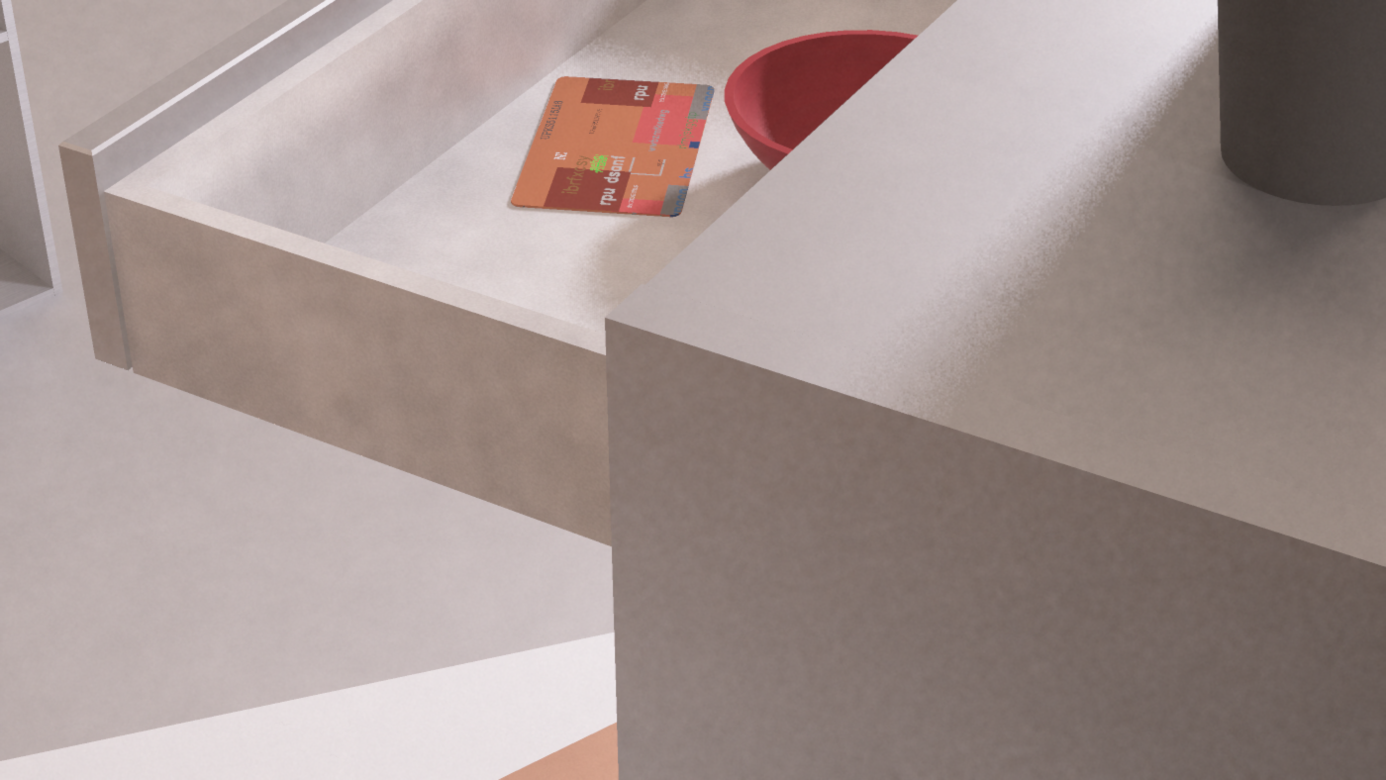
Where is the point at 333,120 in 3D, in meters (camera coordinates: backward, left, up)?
(-0.742, 0.108, 0.081)

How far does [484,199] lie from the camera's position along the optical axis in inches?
30.61

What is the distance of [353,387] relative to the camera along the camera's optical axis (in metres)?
0.659

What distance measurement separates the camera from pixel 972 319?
1.840 ft

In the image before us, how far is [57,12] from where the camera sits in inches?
130.34

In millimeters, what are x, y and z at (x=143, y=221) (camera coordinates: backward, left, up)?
(-669, 148, 46)

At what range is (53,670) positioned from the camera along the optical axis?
2.228m

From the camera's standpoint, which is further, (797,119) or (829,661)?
(797,119)

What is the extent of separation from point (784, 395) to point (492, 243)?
0.231 meters

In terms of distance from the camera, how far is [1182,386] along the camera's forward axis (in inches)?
21.21

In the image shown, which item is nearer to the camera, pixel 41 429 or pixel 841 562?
pixel 841 562

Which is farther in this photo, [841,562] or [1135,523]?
[841,562]

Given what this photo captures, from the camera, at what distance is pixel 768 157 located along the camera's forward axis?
0.754 meters

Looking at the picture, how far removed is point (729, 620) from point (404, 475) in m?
1.897

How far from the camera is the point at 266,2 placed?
10.933 ft

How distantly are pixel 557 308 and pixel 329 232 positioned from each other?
8.2cm
